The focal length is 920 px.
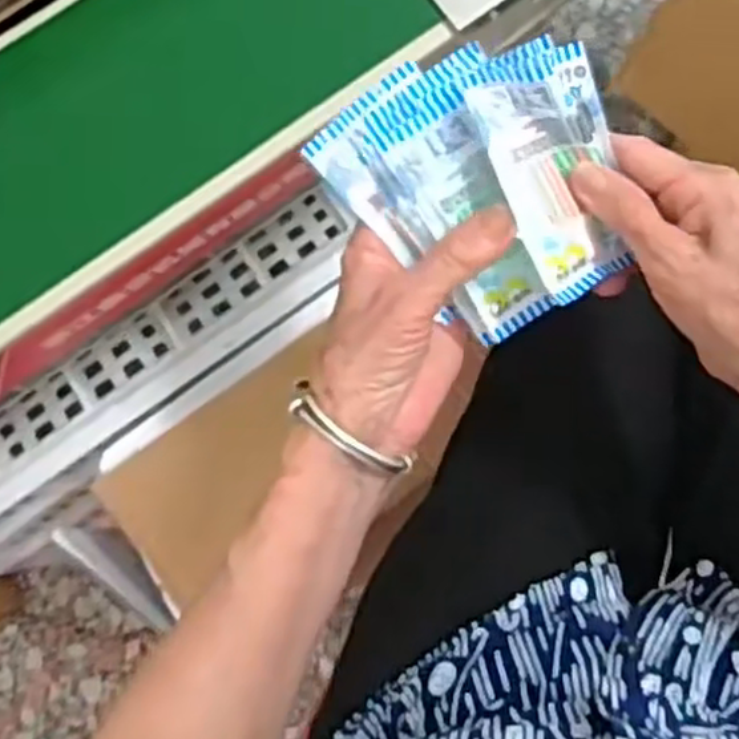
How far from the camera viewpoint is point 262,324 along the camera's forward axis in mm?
661

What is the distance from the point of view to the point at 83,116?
0.670 metres

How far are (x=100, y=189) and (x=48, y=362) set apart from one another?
0.604 ft

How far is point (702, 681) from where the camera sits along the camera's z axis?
426mm

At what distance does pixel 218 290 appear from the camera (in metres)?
0.662

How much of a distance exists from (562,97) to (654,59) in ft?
0.747

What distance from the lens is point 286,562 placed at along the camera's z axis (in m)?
0.403

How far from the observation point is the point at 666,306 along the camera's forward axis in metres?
0.361

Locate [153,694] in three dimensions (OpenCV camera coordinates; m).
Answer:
(-0.079, 0.120, 0.395)

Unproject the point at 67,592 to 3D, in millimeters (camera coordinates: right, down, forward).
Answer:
(-273, 197, 957)

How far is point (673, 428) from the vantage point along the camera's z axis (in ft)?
1.684

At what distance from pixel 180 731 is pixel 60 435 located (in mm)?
323

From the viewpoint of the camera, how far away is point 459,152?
382 mm

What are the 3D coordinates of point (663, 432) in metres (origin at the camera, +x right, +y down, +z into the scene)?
(0.167, 0.035, 0.515)

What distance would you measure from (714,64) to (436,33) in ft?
0.573

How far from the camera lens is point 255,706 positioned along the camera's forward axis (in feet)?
1.337
